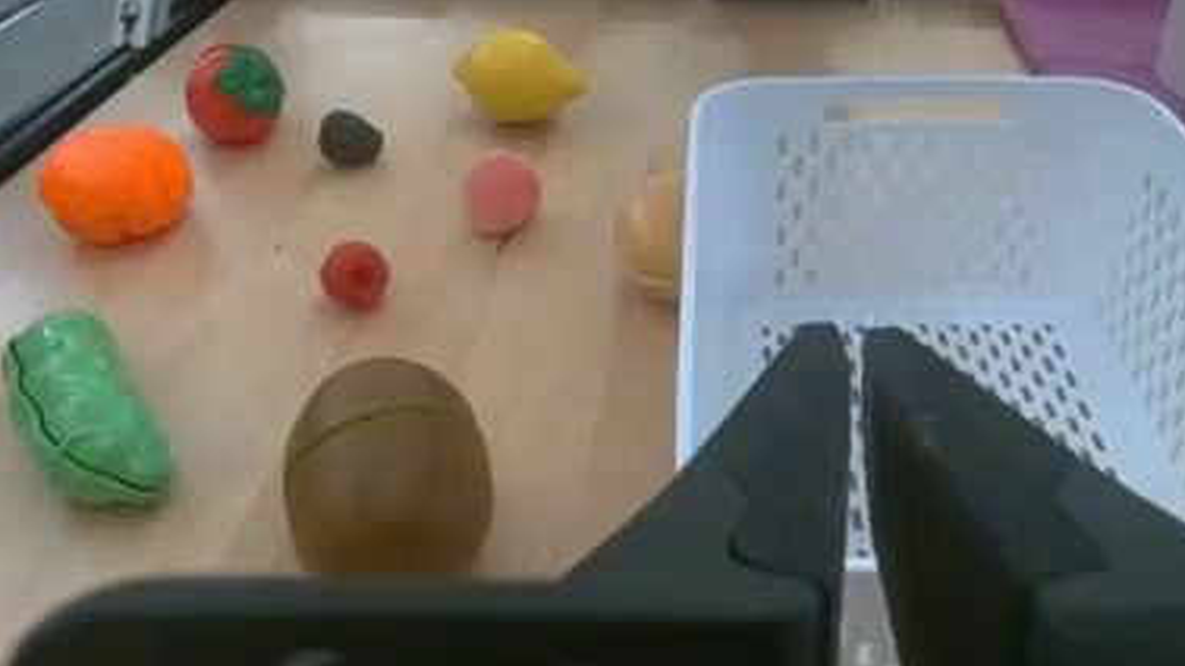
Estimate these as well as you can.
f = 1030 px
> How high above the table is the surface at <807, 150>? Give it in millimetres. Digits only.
65
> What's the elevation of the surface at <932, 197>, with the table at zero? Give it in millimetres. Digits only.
47
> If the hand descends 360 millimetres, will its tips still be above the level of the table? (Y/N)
N
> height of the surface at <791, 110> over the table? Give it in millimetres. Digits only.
79
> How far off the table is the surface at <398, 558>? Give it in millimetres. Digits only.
25
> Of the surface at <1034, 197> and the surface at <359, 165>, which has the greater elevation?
surface at <1034, 197>
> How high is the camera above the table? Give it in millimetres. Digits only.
233
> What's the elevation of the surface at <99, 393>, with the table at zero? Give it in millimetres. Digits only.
26
